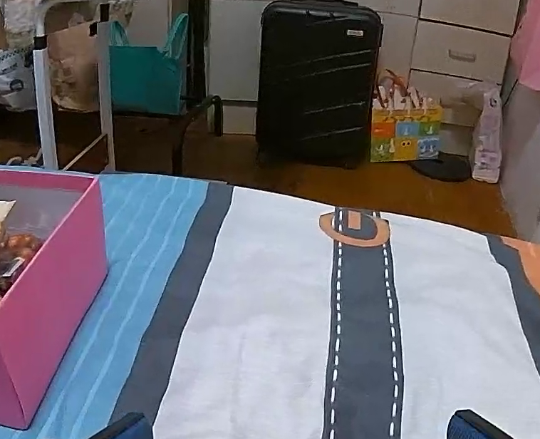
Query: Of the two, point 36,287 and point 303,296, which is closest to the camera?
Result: Point 36,287.
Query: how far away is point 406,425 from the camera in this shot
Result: 14.2 inches.
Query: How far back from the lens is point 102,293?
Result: 19.4 inches.
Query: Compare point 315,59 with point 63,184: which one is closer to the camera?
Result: Point 63,184.
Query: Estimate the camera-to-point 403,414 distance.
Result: 14.7 inches.
